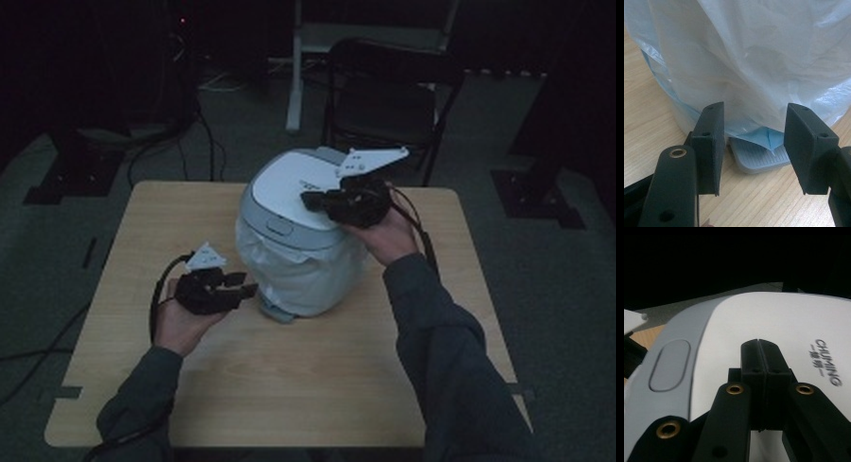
Order the white plastic bag at x=772, y=57 and the grey foot pedal at x=756, y=158 by distance to the camera: which is closest?
Options: the white plastic bag | the grey foot pedal
the white plastic bag
The surface at x=772, y=93 or the surface at x=646, y=145: which one is farther away from the camera?
Options: the surface at x=772, y=93 | the surface at x=646, y=145
the surface at x=646, y=145
Work out which of the surface at x=677, y=133 and the surface at x=670, y=87 is closer to the camera.
Options: the surface at x=670, y=87 | the surface at x=677, y=133
the surface at x=670, y=87
Give the depth of the surface at x=737, y=204 relative to the camera.
Options: 18.3 centimetres | 37.3 centimetres
18.3 centimetres
